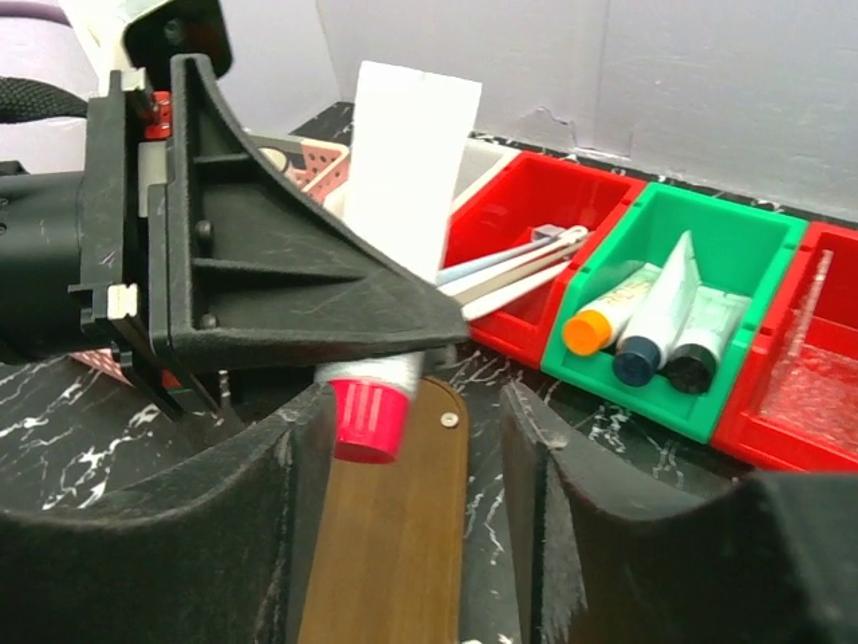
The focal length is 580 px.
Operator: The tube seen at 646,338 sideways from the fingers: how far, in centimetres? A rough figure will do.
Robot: right by 14
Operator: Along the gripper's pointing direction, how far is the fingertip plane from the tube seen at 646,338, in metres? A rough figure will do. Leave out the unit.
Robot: 0.14
